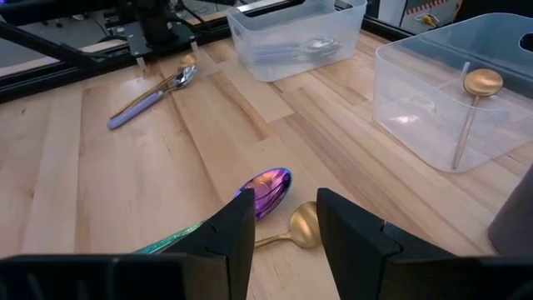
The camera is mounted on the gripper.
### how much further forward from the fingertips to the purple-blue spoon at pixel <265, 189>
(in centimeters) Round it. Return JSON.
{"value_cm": 11}

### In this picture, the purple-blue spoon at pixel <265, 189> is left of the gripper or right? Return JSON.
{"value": "left"}

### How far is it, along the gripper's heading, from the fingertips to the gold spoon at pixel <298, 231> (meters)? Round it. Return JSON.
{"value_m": 0.09}

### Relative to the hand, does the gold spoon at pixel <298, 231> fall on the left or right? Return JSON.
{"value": "right"}

